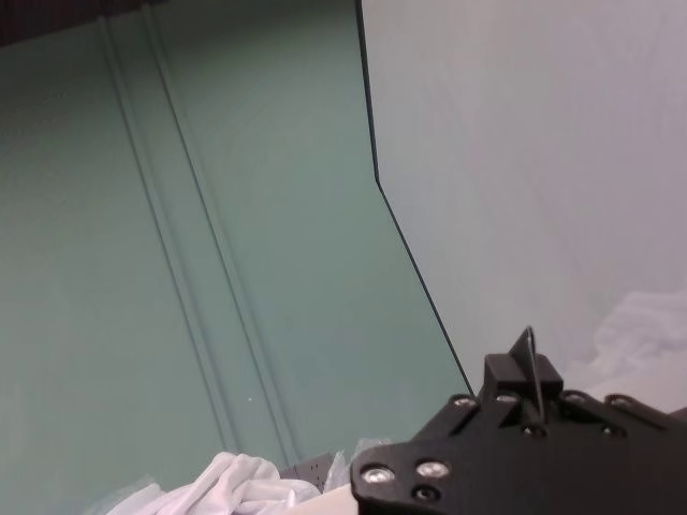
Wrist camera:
distance from camera to the spot at [375, 243] ... 1.56 metres
true distance the spot at [331, 217] to the spot at [245, 170] ... 0.25 metres
closest between the spot at [288, 315] and the spot at [492, 224] ... the spot at [492, 224]
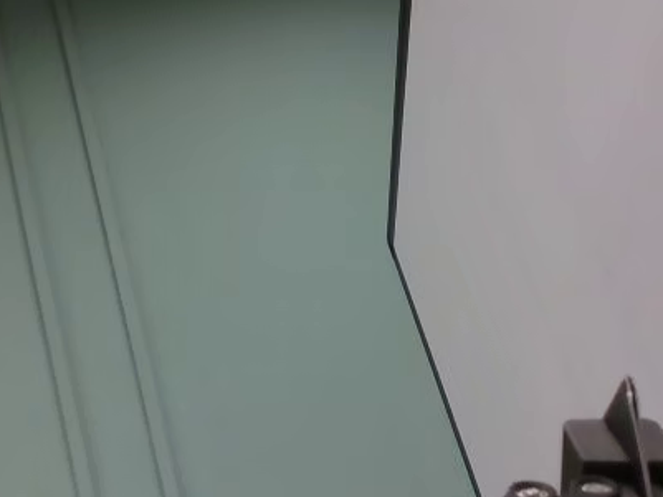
distance from camera to the spot at [255, 223] ... 1.64 metres
true distance the spot at [214, 364] to the spot at [523, 331] ... 1.02 metres
closest between the spot at [250, 496] and the spot at [361, 192] ... the spot at [250, 496]
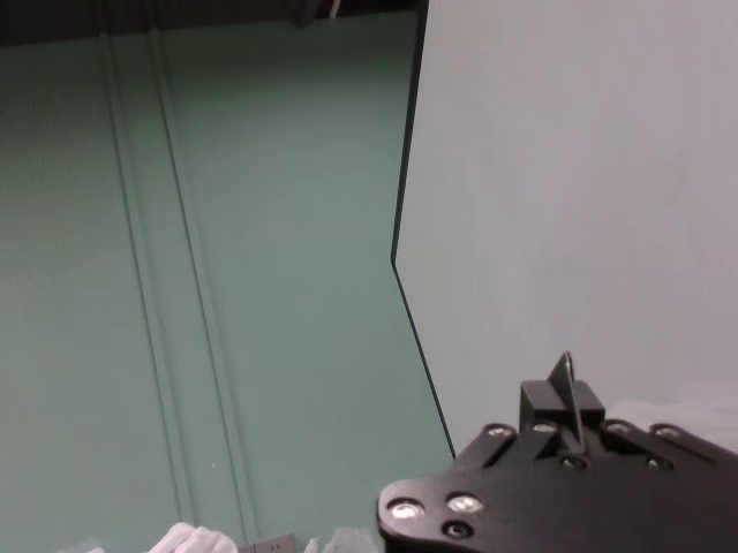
distance from camera to the spot at [17, 502] ... 1.34 metres
true distance the spot at [309, 517] to the spot at [74, 272] ... 0.73 metres
closest between the spot at [247, 24] and the spot at [74, 272] ... the spot at [74, 272]
